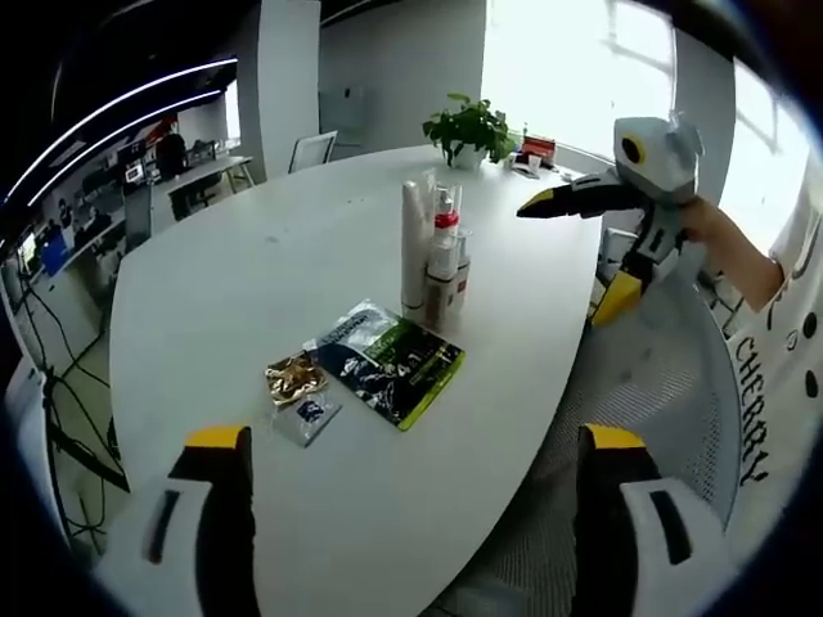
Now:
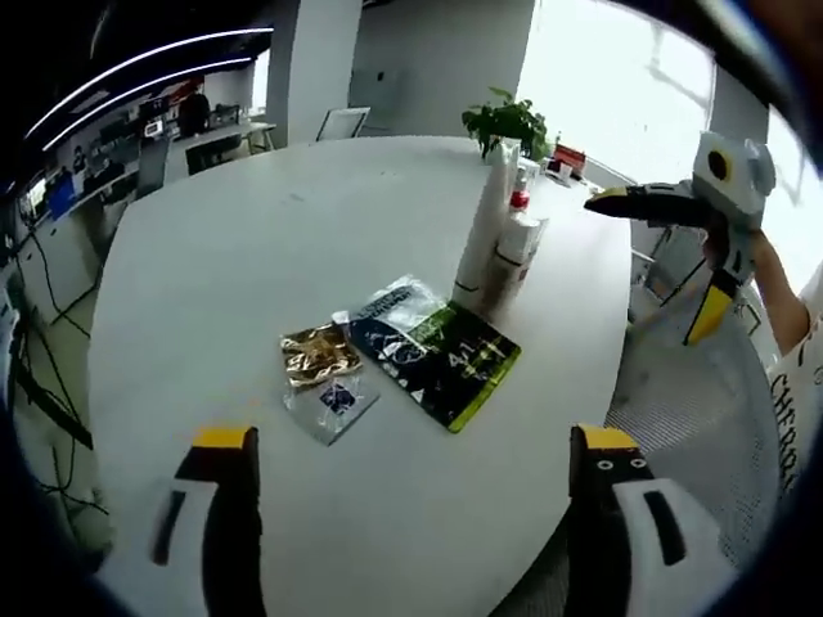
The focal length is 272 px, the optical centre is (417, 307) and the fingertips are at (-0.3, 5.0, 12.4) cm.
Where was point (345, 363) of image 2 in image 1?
[314, 382]
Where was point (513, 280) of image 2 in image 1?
[451, 294]
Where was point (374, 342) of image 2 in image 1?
[337, 362]
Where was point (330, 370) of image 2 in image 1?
[303, 389]
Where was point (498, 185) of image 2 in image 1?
[414, 216]
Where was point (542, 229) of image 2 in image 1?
[465, 245]
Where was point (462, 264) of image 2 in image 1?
[403, 286]
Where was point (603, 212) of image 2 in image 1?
[535, 216]
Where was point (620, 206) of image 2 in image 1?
[549, 207]
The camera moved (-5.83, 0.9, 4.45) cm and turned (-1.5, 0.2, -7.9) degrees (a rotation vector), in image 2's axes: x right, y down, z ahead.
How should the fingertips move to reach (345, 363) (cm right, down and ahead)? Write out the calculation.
Same point in image 1: (314, 382)
Lens distortion: too large to triangulate
Depth by eye ~ 22.6 cm
Right of the camera ~ -6.2 cm
Down from the camera ~ 4.8 cm
Offset = (right, down, depth) - fingertips = (-6.2, 4.8, 22.6) - (-0.3, 5.0, 12.4) = (-5.9, -0.2, 10.2) cm
Between the fingers? no
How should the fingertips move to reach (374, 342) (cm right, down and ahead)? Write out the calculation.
Same point in image 1: (337, 362)
Lens distortion: too large to triangulate
Depth by eye ~ 24.7 cm
Right of the camera = (x - centre x) * depth / focal length = (374 - 417) * 24.7 / 272 = -3.9 cm
Down from the camera = (y - centre y) * depth / focal length = (342 - 307) * 24.7 / 272 = 3.2 cm
Offset = (right, down, depth) - fingertips = (-3.9, 3.2, 24.7) - (-0.3, 5.0, 12.4) = (-3.6, -1.8, 12.3) cm
Between the fingers? no
